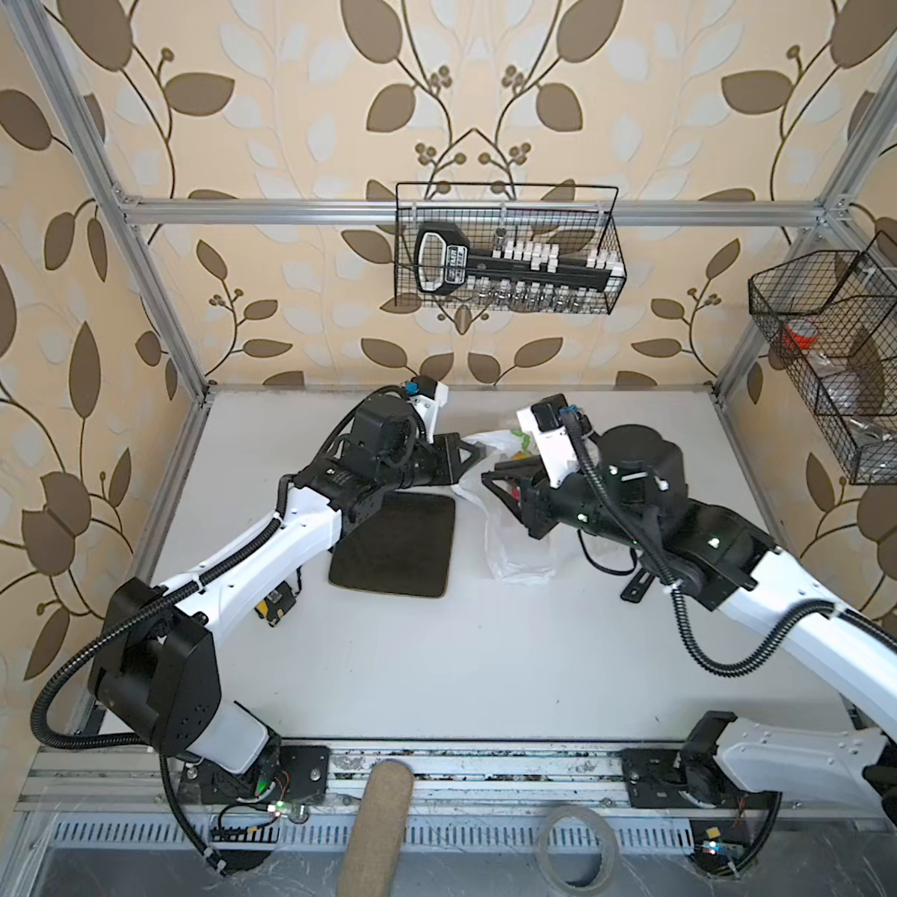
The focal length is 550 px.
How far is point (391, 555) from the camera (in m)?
0.954
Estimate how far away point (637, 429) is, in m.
0.515
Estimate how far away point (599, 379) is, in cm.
124.5
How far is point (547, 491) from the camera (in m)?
0.579
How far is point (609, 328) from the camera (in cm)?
114.2
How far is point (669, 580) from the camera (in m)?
0.475
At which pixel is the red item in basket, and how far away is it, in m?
(799, 333), 0.895 m
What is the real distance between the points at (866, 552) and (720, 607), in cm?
59.0
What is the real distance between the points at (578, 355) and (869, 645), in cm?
84.5
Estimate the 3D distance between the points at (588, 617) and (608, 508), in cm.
51.3
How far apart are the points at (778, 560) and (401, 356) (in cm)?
86.7
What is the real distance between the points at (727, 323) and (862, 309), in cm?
30.1
